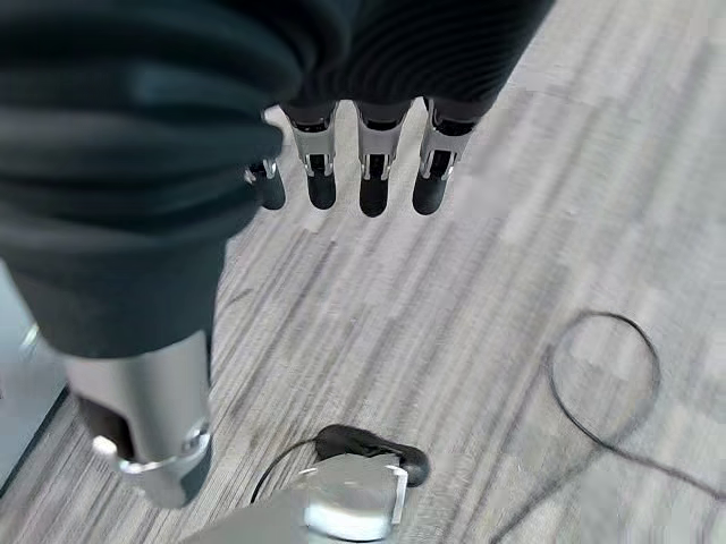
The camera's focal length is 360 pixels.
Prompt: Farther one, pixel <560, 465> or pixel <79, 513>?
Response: Pixel <79, 513>.

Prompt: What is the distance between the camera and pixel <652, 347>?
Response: 0.553 meters.

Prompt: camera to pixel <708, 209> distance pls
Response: 0.584 meters.

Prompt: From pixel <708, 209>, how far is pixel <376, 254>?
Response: 0.553 meters.

